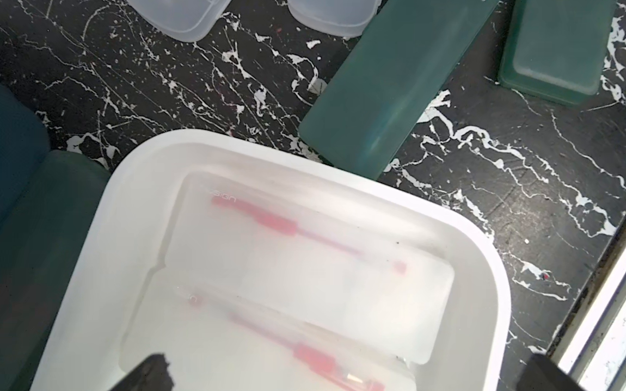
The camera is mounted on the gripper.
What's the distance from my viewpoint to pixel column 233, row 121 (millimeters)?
That's 298 mm.
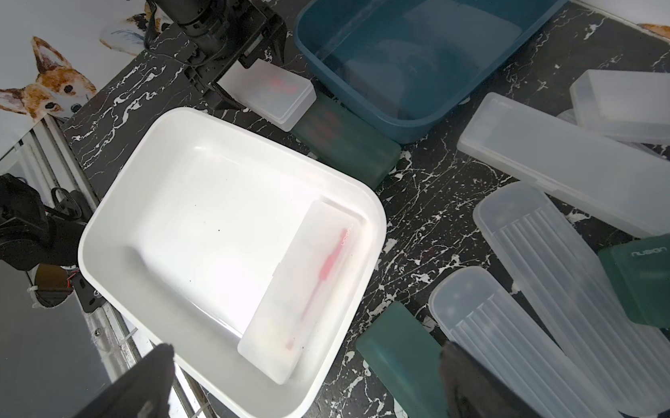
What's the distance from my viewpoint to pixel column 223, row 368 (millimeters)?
That's 280 mm.
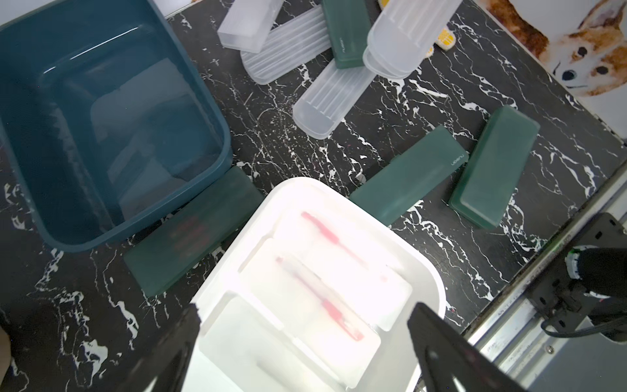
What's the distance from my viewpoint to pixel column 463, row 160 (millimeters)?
That's 346 mm.
